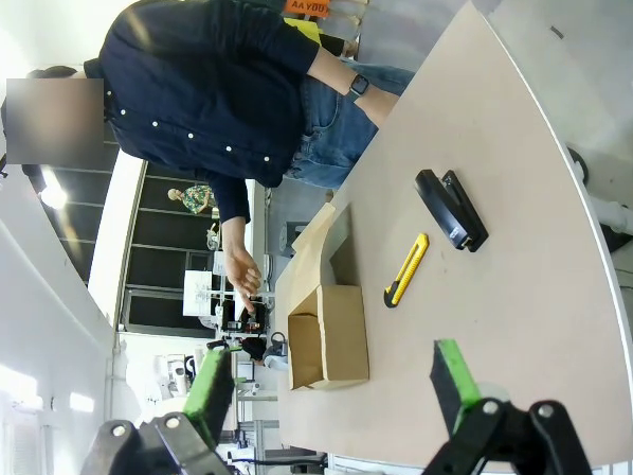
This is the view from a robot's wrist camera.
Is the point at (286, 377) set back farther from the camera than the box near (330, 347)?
Yes.
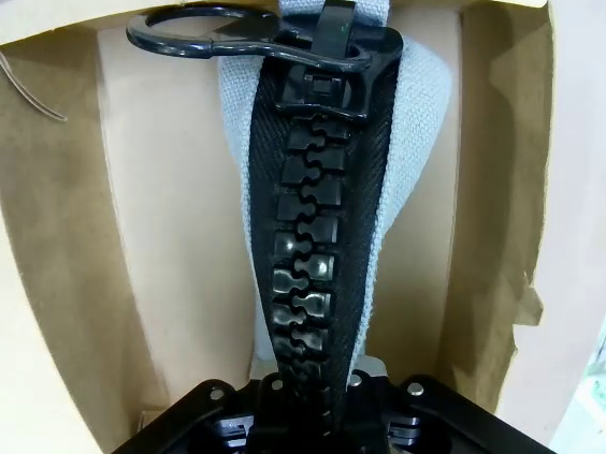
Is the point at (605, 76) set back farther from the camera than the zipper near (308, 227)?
Yes.
